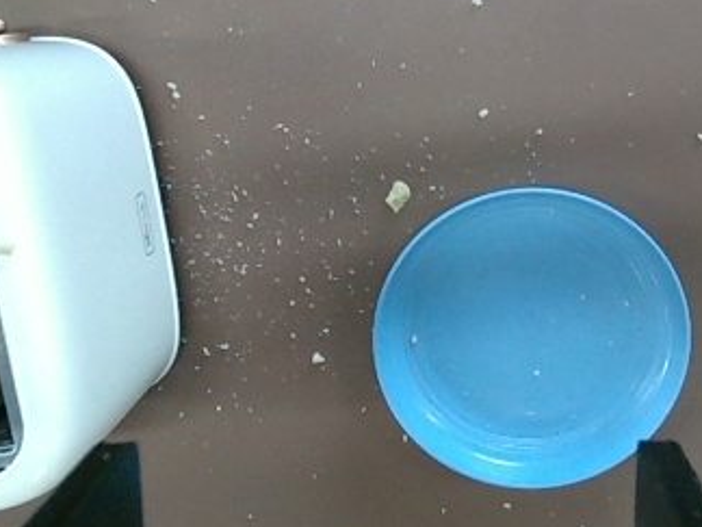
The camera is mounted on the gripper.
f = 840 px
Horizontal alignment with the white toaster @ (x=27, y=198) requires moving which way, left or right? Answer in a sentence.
To line up with the white toaster @ (x=27, y=198), the gripper must shift left.
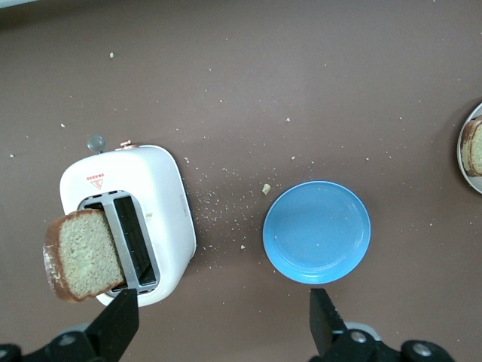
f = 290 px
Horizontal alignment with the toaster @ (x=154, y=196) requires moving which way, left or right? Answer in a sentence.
To line up with the toaster @ (x=154, y=196), the gripper must shift left.
